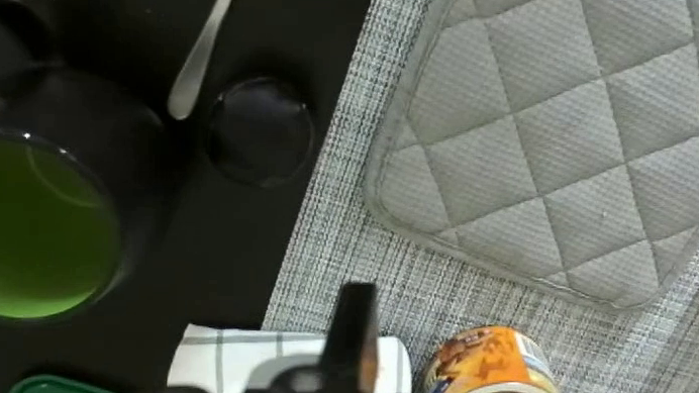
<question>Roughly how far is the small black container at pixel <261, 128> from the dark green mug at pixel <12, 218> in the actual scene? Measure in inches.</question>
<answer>4.9 in.</answer>
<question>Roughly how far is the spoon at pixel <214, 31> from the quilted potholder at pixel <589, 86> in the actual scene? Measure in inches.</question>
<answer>7.8 in.</answer>
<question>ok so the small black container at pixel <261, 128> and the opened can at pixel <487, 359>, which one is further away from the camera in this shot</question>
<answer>The opened can.</answer>
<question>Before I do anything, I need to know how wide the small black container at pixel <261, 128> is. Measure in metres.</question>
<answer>0.052 m.</answer>
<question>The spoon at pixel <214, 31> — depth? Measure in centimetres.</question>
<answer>37.9 cm.</answer>
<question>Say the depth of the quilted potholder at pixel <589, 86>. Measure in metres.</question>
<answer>0.402 m.</answer>
